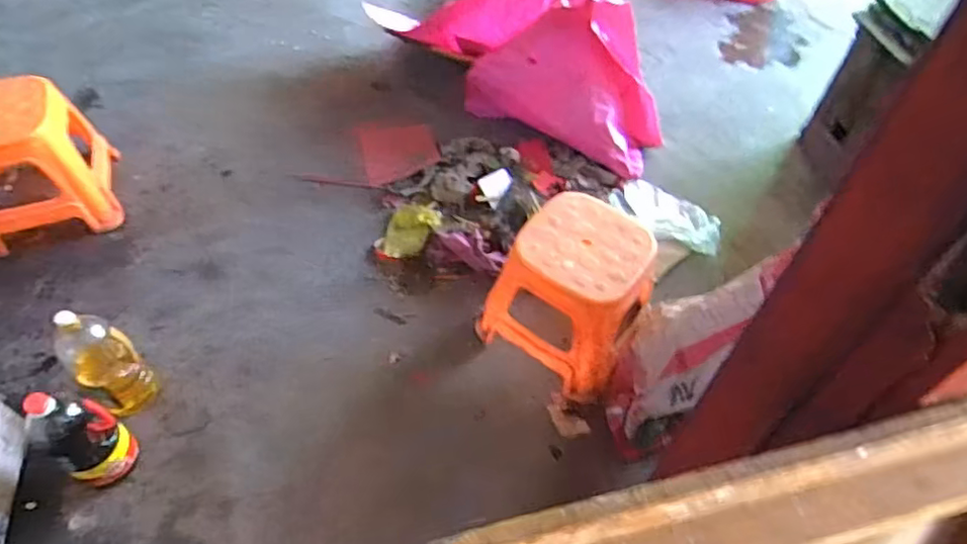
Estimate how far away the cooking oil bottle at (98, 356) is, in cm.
124.7
